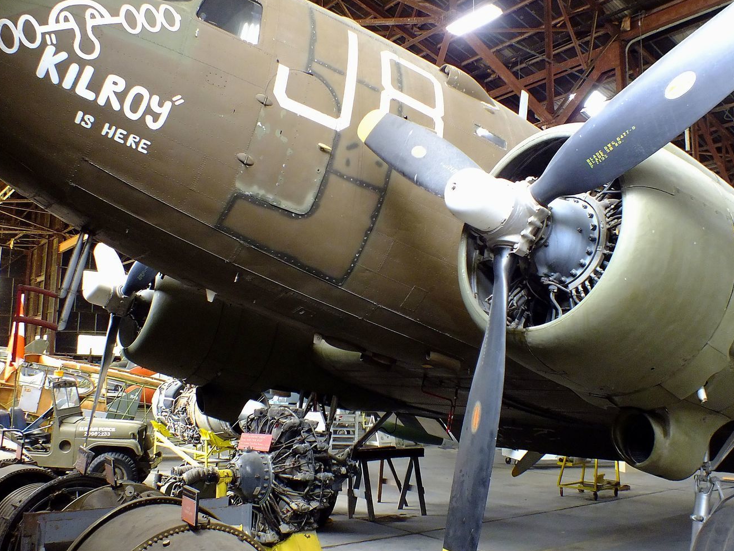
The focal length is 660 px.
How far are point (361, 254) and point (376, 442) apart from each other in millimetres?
15326

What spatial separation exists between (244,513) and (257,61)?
121 inches

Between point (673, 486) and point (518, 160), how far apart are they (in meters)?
13.6

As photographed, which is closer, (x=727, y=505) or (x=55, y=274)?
(x=727, y=505)

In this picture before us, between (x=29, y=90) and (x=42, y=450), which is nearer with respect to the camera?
(x=29, y=90)

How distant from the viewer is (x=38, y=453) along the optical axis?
11.7 metres

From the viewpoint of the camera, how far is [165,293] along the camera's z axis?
747 cm

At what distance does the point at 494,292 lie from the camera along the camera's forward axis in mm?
4220

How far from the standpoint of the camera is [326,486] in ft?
24.8

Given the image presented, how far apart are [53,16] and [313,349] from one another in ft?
15.5

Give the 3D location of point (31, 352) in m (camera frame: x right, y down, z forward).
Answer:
(-7.58, 1.76, 15.46)

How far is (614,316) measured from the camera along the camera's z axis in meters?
3.90

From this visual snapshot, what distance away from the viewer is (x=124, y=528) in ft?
13.0

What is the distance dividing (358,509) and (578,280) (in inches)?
298

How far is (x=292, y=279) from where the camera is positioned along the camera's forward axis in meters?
4.81

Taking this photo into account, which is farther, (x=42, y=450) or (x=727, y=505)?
(x=42, y=450)

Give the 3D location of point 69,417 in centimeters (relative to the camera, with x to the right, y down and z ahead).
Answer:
(-574, 275, 1310)

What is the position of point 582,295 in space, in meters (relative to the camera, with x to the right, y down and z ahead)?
(1.42, 0.13, 4.29)

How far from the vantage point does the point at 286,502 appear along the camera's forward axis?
23.1 ft

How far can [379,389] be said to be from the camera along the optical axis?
797 cm

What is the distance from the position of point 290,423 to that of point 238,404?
3.06ft

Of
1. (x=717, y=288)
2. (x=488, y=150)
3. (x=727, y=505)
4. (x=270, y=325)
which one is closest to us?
(x=717, y=288)

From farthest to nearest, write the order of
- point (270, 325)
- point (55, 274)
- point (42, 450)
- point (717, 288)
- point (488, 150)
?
point (55, 274), point (42, 450), point (270, 325), point (488, 150), point (717, 288)
